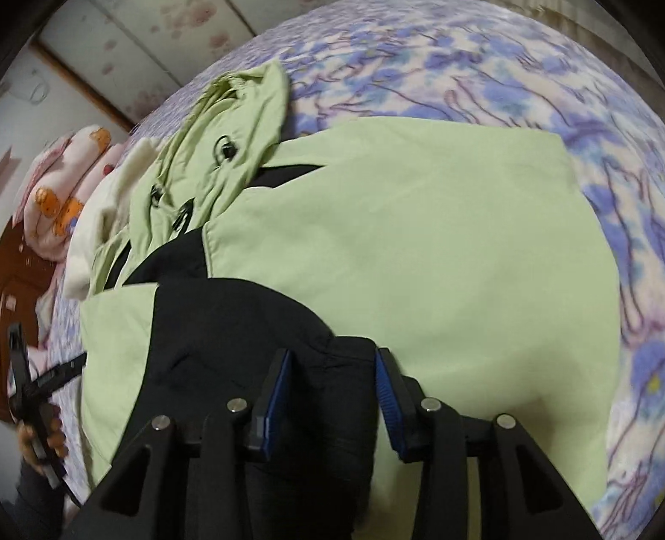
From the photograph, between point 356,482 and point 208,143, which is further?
point 208,143

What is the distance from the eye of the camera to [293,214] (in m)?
0.168

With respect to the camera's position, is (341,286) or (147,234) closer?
(341,286)

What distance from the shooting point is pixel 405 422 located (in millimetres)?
69

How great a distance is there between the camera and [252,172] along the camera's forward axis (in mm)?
206

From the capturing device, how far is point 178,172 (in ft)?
0.932

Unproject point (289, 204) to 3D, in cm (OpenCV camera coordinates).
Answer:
(-2.9, -4.4, 17.2)

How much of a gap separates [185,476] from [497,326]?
0.413ft

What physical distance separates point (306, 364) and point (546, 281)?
0.384 ft

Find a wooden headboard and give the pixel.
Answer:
(5,292)

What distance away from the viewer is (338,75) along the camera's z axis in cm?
24.2

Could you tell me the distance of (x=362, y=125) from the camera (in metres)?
0.177

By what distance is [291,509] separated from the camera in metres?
0.084

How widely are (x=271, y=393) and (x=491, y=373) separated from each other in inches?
3.31

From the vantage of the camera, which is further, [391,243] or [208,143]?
[208,143]

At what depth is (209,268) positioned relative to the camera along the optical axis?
179 millimetres

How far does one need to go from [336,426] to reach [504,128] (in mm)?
203

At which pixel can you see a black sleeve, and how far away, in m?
(236,330), 0.142 m

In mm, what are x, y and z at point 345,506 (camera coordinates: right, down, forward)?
(6, 105, 81)
